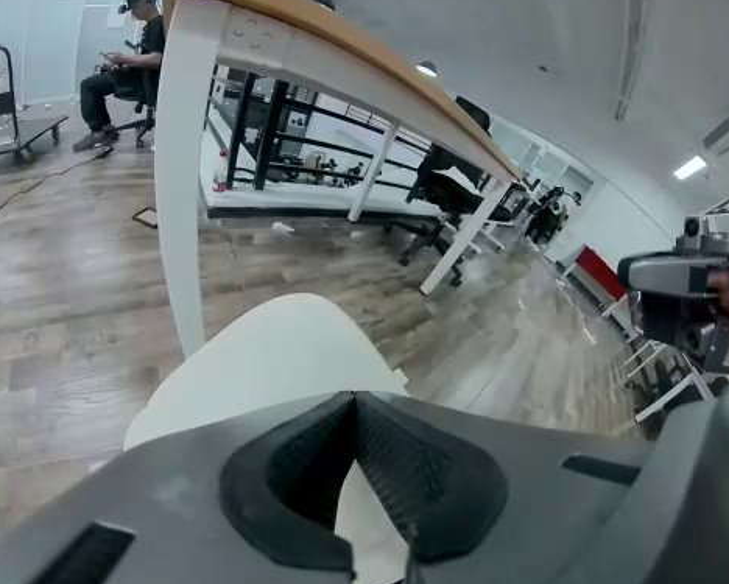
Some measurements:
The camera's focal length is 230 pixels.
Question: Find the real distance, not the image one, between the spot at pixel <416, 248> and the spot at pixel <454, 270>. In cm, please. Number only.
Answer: 28

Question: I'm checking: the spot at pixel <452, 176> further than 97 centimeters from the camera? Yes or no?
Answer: yes

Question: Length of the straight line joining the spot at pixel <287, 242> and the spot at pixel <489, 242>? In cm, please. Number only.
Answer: 256

